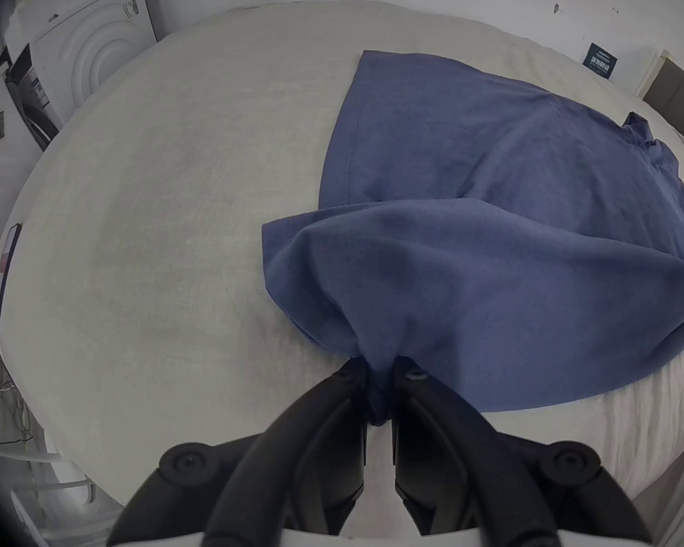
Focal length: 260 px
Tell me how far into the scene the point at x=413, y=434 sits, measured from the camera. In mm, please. 72 millimetres.
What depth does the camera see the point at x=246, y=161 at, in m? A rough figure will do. 0.18 metres.
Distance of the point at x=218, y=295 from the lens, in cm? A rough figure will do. 14 centimetres.
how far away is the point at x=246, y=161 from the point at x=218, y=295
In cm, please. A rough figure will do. 10 centimetres.
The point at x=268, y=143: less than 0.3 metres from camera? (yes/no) Yes.
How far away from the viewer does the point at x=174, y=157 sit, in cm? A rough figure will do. 19 centimetres.
